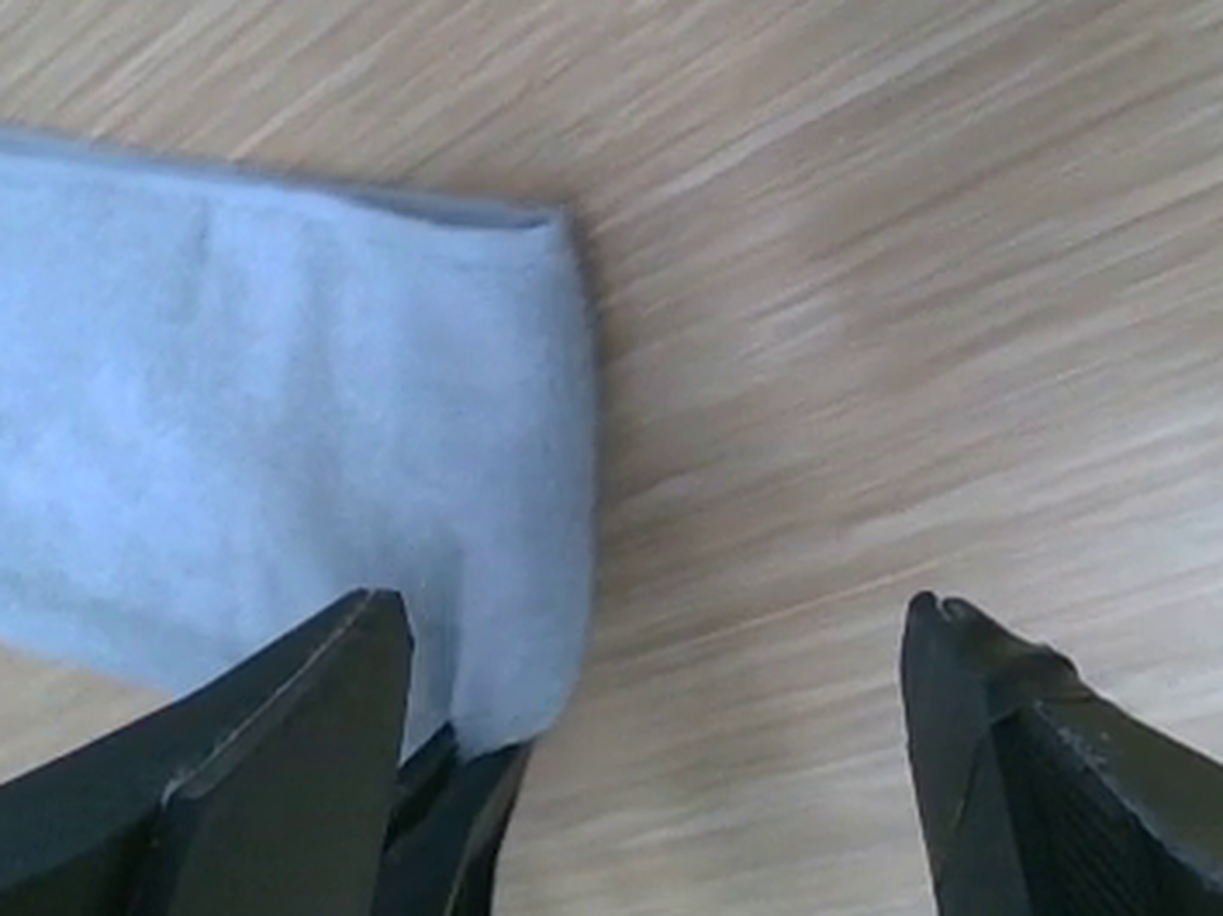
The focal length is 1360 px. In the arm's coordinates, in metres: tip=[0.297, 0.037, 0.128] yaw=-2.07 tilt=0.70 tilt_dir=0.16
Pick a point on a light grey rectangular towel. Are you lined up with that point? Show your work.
Light grey rectangular towel: pixel (112, 409)
Where the gripper would land if lowered straight down: (961, 353)
Error right in the picture ≈ -0.217 m
Error up in the picture ≈ -0.041 m
Picture right, in the arm's axes = (cos(yaw), sin(yaw)) = (cos(-2.07), sin(-2.07)) = (-0.479, -0.878)
Picture up, in the arm's axes = (-sin(yaw), cos(yaw)) = (0.878, -0.479)
Move = error right × picture right + error up × picture up = -0.217 × (-0.479, -0.878) + (-0.041) × (0.878, -0.479) = (0.068, 0.210) m
New position = tip + move = (0.297, 0.037) + (0.068, 0.210) = (0.365, 0.247) m
Length of the move = √(0.068² + 0.210²) = 0.221 m
Lined up (within 0.02 m)? 0.221 ≥ 0.02, so no
